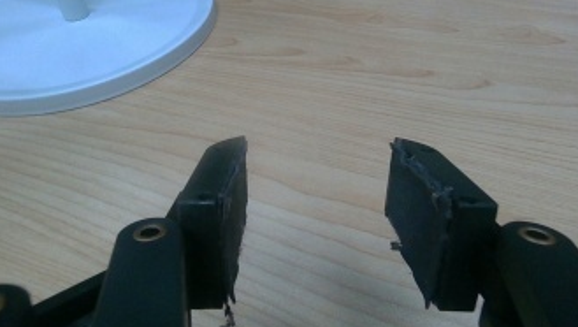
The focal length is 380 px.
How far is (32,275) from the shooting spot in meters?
0.158

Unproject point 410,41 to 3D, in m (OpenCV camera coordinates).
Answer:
(0.085, -0.086, 0.267)

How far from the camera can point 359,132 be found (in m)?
0.208

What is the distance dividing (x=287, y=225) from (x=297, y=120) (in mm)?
69

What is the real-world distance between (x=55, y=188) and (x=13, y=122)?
0.071 meters

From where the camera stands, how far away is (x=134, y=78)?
0.783 feet

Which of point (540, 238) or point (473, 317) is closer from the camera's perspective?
point (540, 238)

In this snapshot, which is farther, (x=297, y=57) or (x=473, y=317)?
(x=297, y=57)

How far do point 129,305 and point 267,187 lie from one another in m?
0.133

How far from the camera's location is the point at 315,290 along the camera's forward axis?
15.1 centimetres

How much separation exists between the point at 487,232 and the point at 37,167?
212 millimetres

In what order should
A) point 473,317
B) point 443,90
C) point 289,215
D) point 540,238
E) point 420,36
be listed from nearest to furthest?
1. point 540,238
2. point 473,317
3. point 289,215
4. point 443,90
5. point 420,36

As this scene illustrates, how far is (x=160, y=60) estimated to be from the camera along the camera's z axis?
247mm

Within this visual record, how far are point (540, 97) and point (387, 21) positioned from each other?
0.117 meters

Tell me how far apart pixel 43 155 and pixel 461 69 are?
9.98 inches

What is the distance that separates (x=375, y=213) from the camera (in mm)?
174

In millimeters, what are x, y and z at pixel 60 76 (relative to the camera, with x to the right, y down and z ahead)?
(-145, -55, 237)

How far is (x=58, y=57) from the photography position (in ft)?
0.828

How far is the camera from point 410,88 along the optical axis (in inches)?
9.13

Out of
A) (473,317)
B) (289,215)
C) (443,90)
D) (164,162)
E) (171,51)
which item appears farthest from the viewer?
(171,51)

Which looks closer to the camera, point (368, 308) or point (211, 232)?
point (211, 232)

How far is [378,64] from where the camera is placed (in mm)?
251

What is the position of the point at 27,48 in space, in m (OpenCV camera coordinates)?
(-0.186, -0.082, 0.263)
